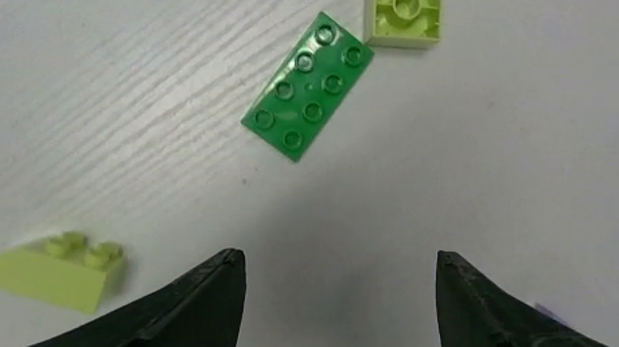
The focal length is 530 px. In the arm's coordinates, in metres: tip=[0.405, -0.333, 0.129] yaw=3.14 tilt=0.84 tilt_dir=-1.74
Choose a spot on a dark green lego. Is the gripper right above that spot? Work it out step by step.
Dark green lego: at (327, 62)
Going straight down, the gripper lands at: (306, 222)
Gap right in the picture ≈ 0.010 m
Gap up in the picture ≈ 0.076 m
Picture right, in the arm's axes = (cos(yaw), sin(yaw)) = (cos(3.14), sin(3.14)) = (-1.000, 0.002)
Picture up, in the arm's axes = (-sin(yaw), cos(yaw)) = (-0.002, -1.000)
Move = gap right × picture right + gap up × picture up = 0.010 × (-1.000, 0.002) + 0.076 × (-0.002, -1.000) = (-0.010, -0.076) m
Target = tip + move = (0.405, -0.333) + (-0.010, -0.076) = (0.395, -0.409) m
Length of the move = √((-0.010)² + (-0.076)²) = 0.077 m
Lined up (within 0.02 m)? 0.077 ≥ 0.02, so no
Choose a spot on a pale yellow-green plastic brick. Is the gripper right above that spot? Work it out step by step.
Pale yellow-green plastic brick: at (63, 272)
Going straight down, the gripper lands at: (306, 222)
Gap right in the picture ≈ -0.102 m
Gap up in the picture ≈ -0.015 m
Picture right, in the arm's axes = (cos(yaw), sin(yaw)) = (cos(3.14), sin(3.14)) = (-1.000, 0.002)
Picture up, in the arm's axes = (-sin(yaw), cos(yaw)) = (-0.002, -1.000)
Move = gap right × picture right + gap up × picture up = -0.102 × (-1.000, 0.002) + (-0.015) × (-0.002, -1.000) = (0.102, 0.015) m
Target = tip + move = (0.405, -0.333) + (0.102, 0.015) = (0.507, -0.318) m
Length of the move = √(0.102² + 0.015²) = 0.103 m
Lined up (within 0.02 m)? 0.103 ≥ 0.02, so no
